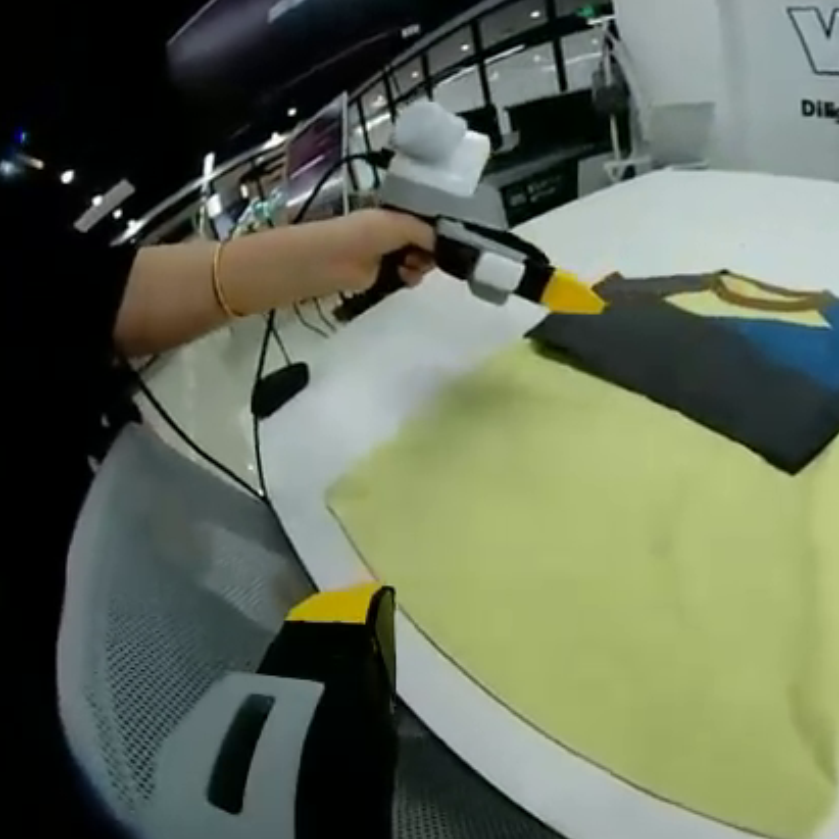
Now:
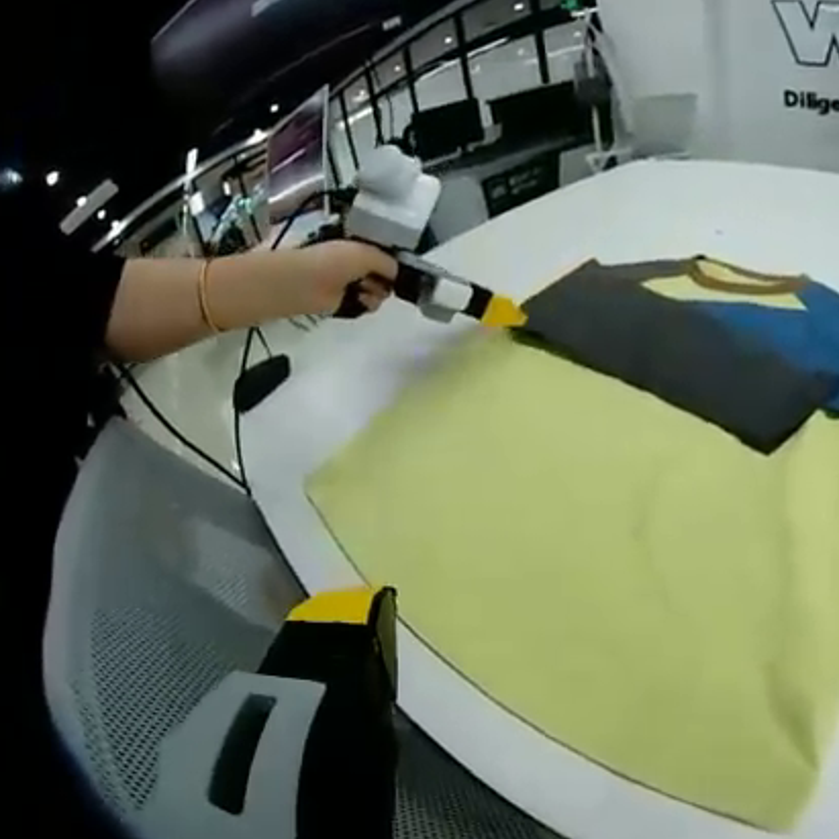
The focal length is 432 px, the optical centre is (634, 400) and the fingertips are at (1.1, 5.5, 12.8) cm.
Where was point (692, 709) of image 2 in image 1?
[714, 726]
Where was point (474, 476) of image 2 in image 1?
[499, 490]
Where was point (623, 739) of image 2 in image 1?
[642, 753]
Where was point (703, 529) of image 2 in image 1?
[728, 549]
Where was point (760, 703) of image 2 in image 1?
[783, 722]
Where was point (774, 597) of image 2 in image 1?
[798, 617]
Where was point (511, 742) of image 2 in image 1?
[529, 752]
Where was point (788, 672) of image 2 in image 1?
[811, 691]
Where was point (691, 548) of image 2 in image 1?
[716, 567]
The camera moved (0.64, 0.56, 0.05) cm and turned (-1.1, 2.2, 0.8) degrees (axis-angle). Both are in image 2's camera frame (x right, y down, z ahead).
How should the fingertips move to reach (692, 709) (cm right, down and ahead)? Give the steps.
In image 1: (714, 726)
Lens distortion: too large to triangulate
Estimated depth ≈ 14.5 cm
Right of the camera ≈ 2.4 cm
Down from the camera ≈ 12.9 cm
From the fingertips = (right, down, depth) - fingertips = (2.4, 12.9, 14.5) - (1.1, 5.5, 12.8) = (1.3, 7.4, 1.7) cm
Between the fingers? no
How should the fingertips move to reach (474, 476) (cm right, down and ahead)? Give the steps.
In image 1: (499, 490)
Lens distortion: small
Corrected for the turn = (499, 490) rotated by (1.1, -2.2, -0.8) degrees = (482, 484)
Parallax in x = 482 - 474 = 8 px, too small to triangulate
Estimated depth ≈ 26.0 cm
Right of the camera ≈ -10.3 cm
Down from the camera ≈ 4.9 cm
From the fingertips = (right, down, depth) - fingertips = (-10.3, 4.9, 26.0) - (1.1, 5.5, 12.8) = (-11.4, -0.6, 13.2) cm
Between the fingers? no
